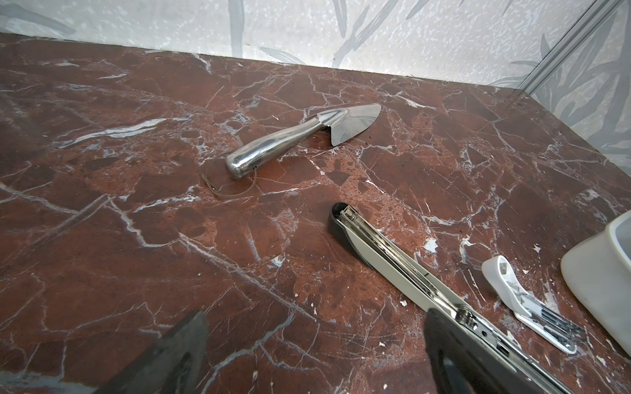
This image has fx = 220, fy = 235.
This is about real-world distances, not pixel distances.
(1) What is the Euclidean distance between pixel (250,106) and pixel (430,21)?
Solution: That's roughly 16.9 inches.
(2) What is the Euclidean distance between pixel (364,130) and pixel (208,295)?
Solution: That's roughly 11.5 inches.
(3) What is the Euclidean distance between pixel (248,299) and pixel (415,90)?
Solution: That's roughly 19.2 inches.
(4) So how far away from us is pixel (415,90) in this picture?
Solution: I'd estimate 18.5 inches.
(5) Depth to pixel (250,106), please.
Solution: It's about 12.9 inches away.
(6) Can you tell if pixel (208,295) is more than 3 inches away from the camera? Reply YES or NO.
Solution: YES
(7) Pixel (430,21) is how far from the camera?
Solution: Its depth is about 18.4 inches.
